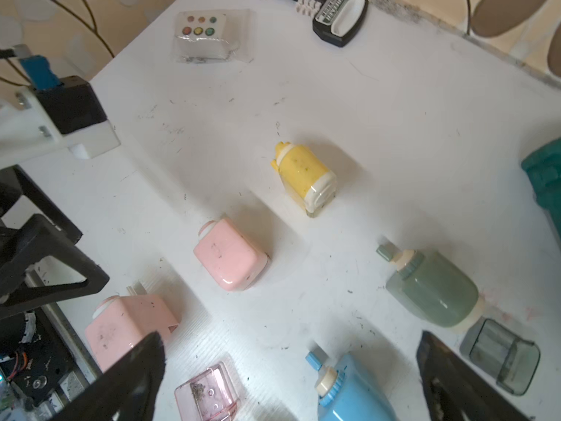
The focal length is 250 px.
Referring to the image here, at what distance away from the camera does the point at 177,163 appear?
0.399 meters

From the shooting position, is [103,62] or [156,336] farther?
[103,62]

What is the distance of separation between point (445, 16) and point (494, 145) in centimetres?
22.6

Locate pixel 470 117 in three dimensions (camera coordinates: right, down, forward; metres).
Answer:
(0.283, -0.128, 0.359)

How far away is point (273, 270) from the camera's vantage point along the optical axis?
336 mm

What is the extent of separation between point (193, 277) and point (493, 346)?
37.6 centimetres

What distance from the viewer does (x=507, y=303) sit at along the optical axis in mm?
291

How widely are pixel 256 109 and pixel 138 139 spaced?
7.96 inches

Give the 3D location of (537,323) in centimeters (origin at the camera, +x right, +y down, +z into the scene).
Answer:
(30.4, 12.4, 28.2)

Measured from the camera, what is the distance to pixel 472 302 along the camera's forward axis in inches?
8.80

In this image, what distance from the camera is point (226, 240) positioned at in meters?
0.277

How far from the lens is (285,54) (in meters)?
0.430

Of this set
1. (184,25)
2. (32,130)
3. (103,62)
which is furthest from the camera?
(103,62)

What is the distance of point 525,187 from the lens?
1.056ft

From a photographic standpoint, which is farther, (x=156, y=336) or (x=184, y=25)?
(x=184, y=25)

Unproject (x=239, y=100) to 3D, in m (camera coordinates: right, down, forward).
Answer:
(-0.067, -0.171, 0.416)

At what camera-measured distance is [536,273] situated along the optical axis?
0.294m

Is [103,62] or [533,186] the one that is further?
[103,62]

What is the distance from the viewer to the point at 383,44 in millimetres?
412

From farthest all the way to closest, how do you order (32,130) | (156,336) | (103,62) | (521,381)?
1. (103,62)
2. (521,381)
3. (32,130)
4. (156,336)

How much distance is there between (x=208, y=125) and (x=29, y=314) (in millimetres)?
353

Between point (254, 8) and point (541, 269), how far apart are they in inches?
23.09

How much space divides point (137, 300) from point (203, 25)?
420 millimetres
